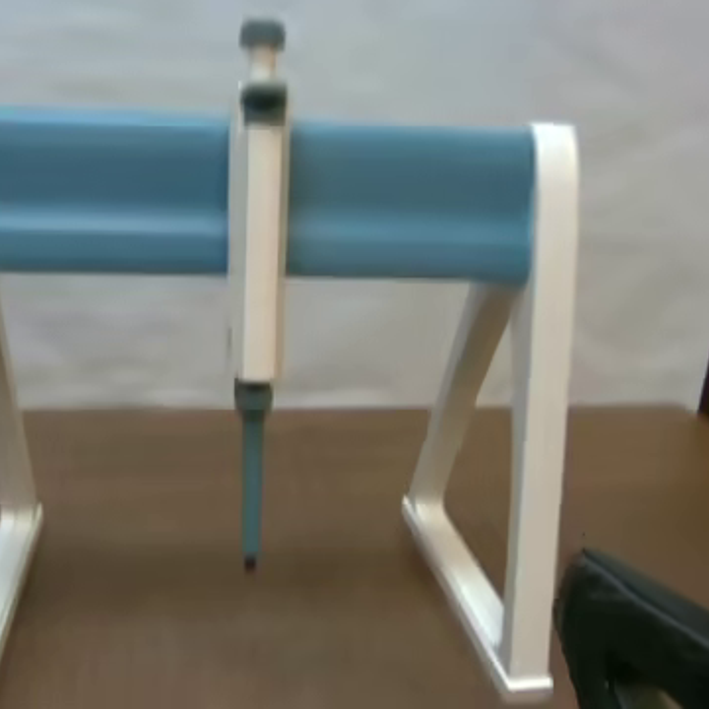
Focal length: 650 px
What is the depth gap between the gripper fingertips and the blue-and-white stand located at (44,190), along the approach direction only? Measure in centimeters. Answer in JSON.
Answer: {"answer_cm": 20.8}
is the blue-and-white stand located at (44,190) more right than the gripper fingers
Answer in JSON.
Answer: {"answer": false}
